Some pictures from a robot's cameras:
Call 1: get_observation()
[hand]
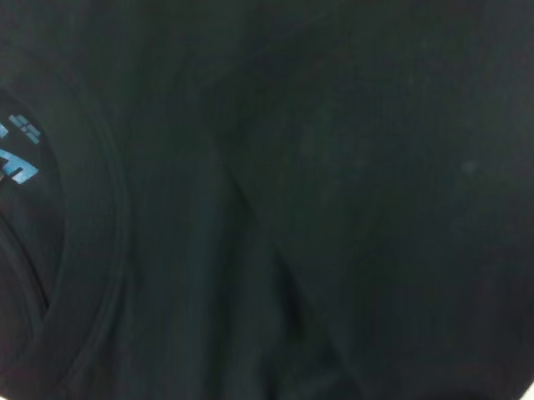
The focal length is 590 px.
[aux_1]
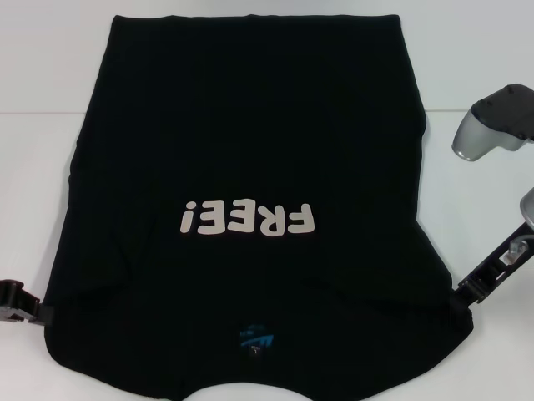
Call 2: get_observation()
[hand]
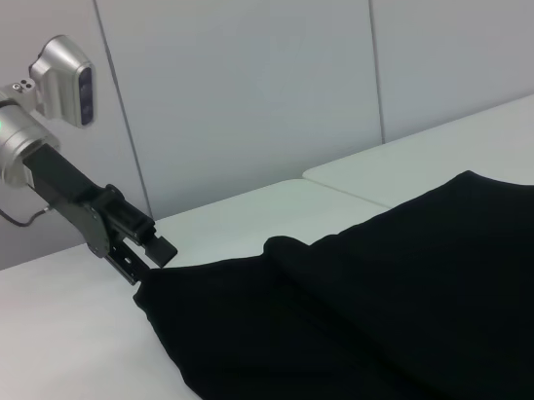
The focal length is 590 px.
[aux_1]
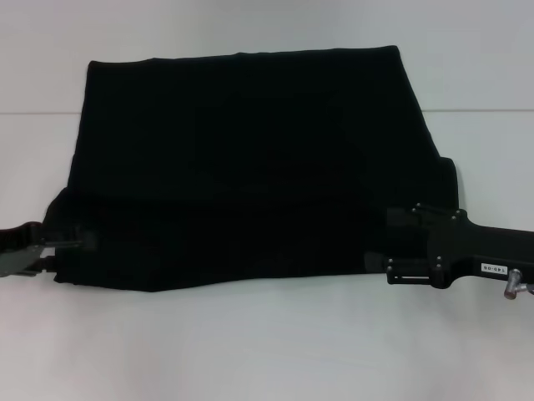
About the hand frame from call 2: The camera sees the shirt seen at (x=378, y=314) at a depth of 472 millimeters.
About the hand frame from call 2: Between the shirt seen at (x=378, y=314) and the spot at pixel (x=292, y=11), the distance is 539 millimeters.
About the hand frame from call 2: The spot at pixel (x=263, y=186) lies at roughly 919 millimeters from the camera.
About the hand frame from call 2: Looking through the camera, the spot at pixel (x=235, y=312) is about 511 millimeters away.
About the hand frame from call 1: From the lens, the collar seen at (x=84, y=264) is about 257 millimeters away.
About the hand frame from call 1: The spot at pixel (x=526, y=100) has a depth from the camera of 225 millimeters.
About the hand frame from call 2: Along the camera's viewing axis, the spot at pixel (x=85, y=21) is 759 millimeters out.
